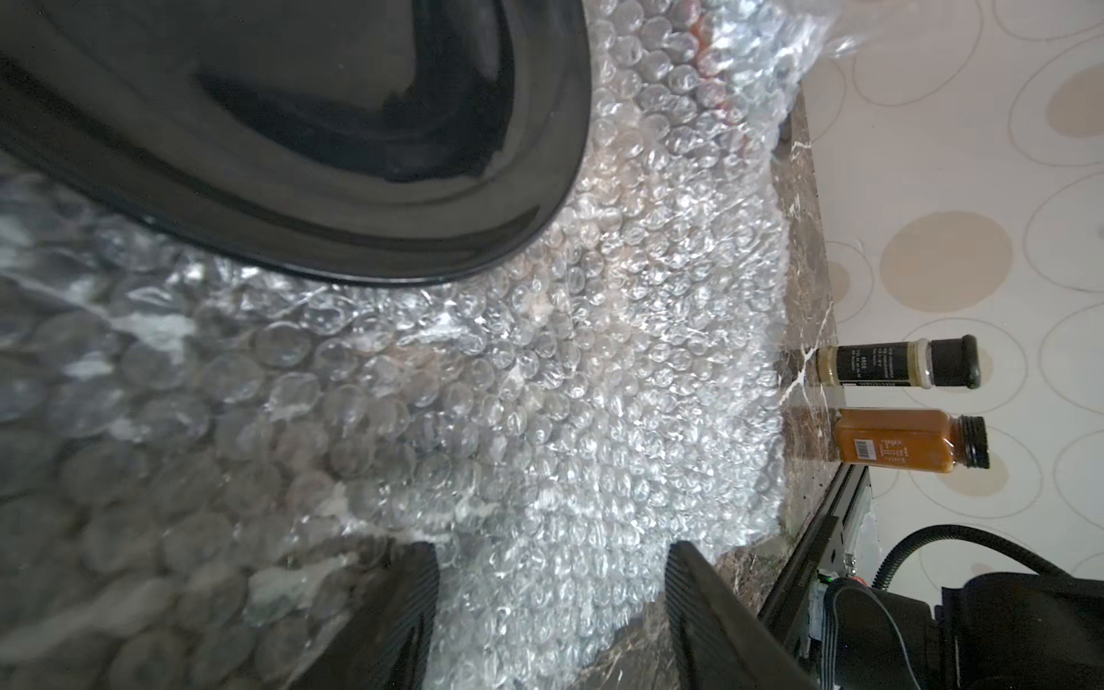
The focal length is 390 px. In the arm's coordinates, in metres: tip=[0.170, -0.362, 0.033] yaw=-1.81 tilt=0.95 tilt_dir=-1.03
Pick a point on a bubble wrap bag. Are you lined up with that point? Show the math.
Bubble wrap bag: pixel (247, 420)
Where the gripper would land if it went straight down: (492, 540)
Offset right in the picture ≈ -0.059 m
Offset up in the picture ≈ 0.034 m
Picture right, in the arm's axes = (cos(yaw), sin(yaw)) = (cos(-1.81), sin(-1.81)) = (-0.237, -0.972)
Picture up, in the arm's axes = (-sin(yaw), cos(yaw)) = (0.972, -0.237)
Move = offset right × picture right + offset up × picture up = -0.059 × (-0.237, -0.972) + 0.034 × (0.972, -0.237) = (0.047, 0.049) m
Target = tip + move = (0.170, -0.362) + (0.047, 0.049) = (0.217, -0.313) m
Distance to move = √(0.047² + 0.049²) = 0.068 m
Lined up (within 0.02 m)? 0.068 ≥ 0.02, so no
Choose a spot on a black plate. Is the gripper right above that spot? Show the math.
Black plate: pixel (342, 140)
Where the gripper would land if it went straight down: (492, 540)
Offset right in the picture ≈ -0.047 m
Offset up in the picture ≈ 0.094 m
Picture right, in the arm's axes = (cos(yaw), sin(yaw)) = (cos(-1.81), sin(-1.81)) = (-0.237, -0.972)
Picture up, in the arm's axes = (-sin(yaw), cos(yaw)) = (0.972, -0.237)
Move = offset right × picture right + offset up × picture up = -0.047 × (-0.237, -0.972) + 0.094 × (0.972, -0.237) = (0.103, 0.023) m
Target = tip + move = (0.170, -0.362) + (0.103, 0.023) = (0.273, -0.339) m
Distance to move = √(0.103² + 0.023²) = 0.106 m
Lined up (within 0.02 m)? 0.106 ≥ 0.02, so no
